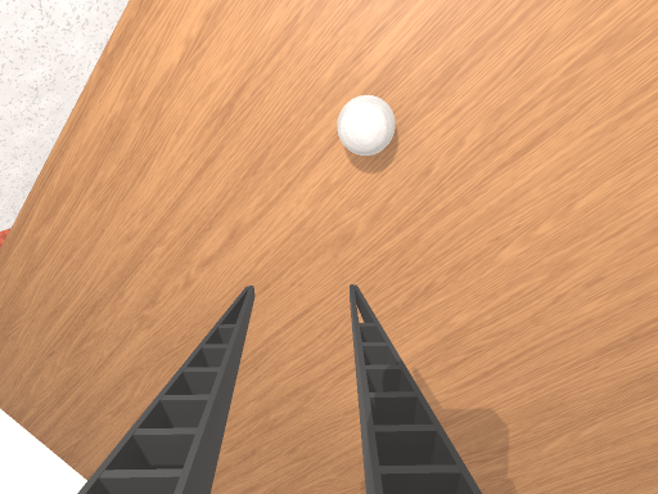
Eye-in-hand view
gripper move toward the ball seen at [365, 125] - 4.7 centimetres right, 1.9 centimetres up, 23.2 centimetres forward
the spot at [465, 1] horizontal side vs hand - right
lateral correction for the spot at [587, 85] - 24.7 centimetres right
